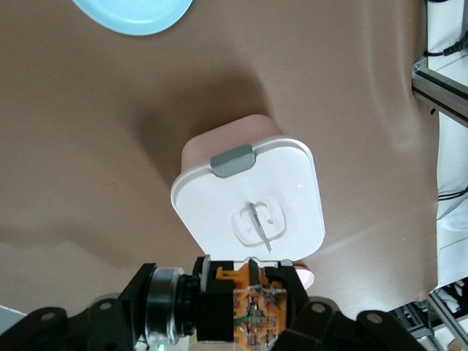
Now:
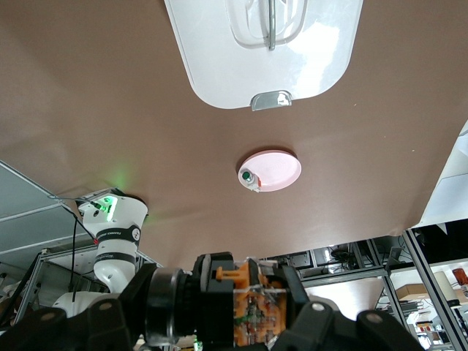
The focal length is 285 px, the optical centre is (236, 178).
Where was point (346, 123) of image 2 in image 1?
[339, 237]
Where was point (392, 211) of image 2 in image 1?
[407, 282]
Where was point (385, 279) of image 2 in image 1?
[429, 339]
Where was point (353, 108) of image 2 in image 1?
[341, 227]
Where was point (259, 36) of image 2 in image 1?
[259, 240]
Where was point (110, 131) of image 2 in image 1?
hidden
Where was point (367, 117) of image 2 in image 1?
[355, 229]
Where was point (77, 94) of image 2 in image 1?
[129, 270]
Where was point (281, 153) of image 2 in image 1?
hidden
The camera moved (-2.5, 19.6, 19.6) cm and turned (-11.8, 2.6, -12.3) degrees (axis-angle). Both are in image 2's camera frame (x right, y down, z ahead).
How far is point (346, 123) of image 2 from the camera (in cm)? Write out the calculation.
Match in image 1: (339, 237)
Lens distortion: small
With the camera's turn undone = (339, 237) rotated by (11.8, -2.6, 12.3) degrees = (314, 196)
Disparity in y = 196 - 123 = 73 px
Pixels from centre = 196 - 178 = 18 px
Depth = (focal length · move down - pixels from centre · move ahead) / disparity = (285 · 19.6 - 18 · 19.6) / 73 = (5586 - 352.8) / 73 = 5233.2 / 73 = 71.7 cm
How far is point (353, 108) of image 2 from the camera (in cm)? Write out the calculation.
Match in image 1: (341, 227)
Lens distortion: small
With the camera's turn undone = (341, 227) rotated by (11.8, -2.6, 12.3) degrees = (318, 187)
Disparity in y = 187 - 108 = 79 px
Pixels from centre = 187 - 178 = 9 px
Depth = (focal length · move down - pixels from centre · move ahead) / disparity = (285 · 19.6 - 9 · 19.6) / 79 = (5586 - 176.4) / 79 = 5409.6 / 79 = 68.5 cm
